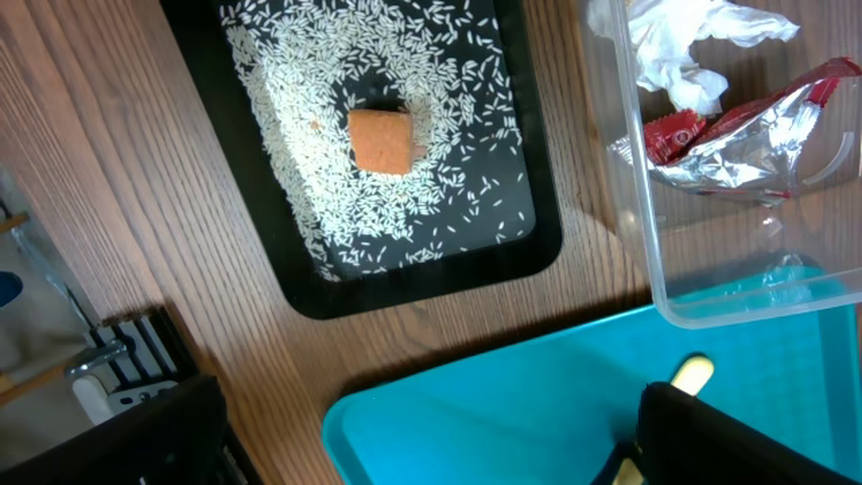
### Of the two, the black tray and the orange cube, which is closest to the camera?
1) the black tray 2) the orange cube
2

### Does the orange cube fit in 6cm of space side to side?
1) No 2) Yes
2

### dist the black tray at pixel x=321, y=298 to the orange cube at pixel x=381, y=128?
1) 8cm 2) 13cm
2

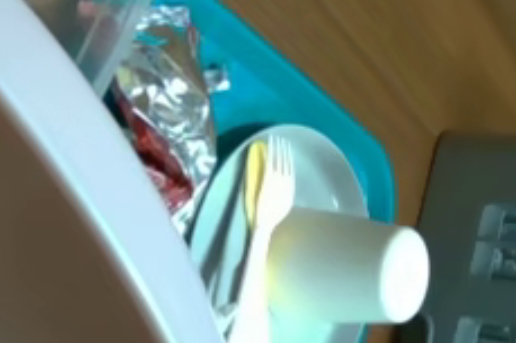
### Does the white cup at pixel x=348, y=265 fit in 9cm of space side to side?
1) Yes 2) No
1

